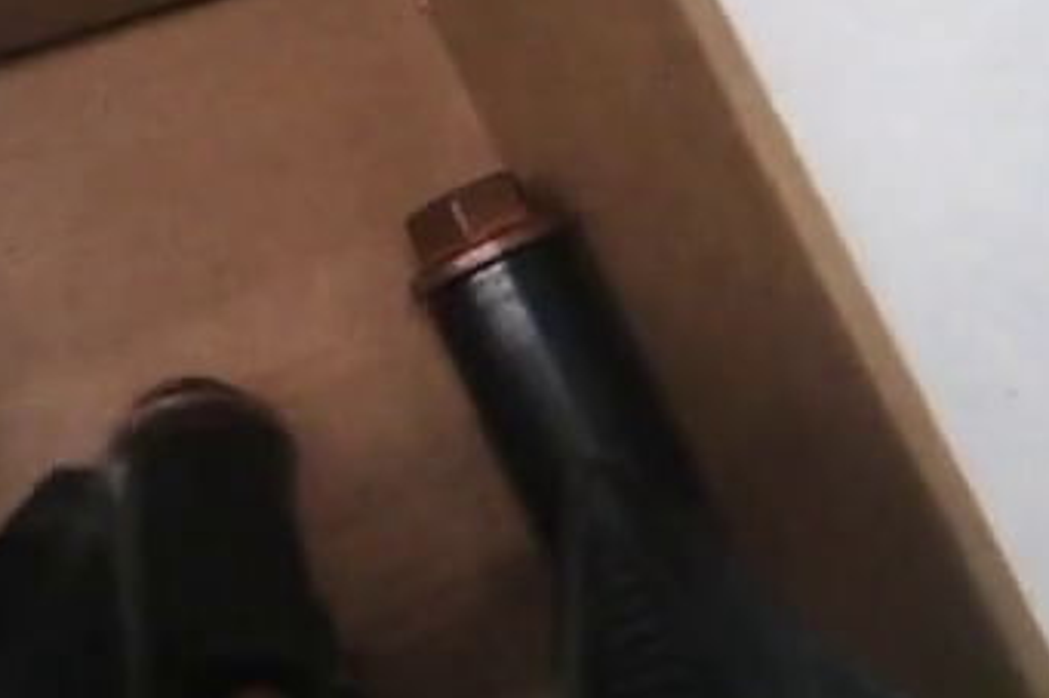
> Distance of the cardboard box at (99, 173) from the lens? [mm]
183 mm
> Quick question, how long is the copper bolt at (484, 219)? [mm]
15 mm
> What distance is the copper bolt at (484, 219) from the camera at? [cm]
17.8 cm
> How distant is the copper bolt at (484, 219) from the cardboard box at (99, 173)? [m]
0.047 m
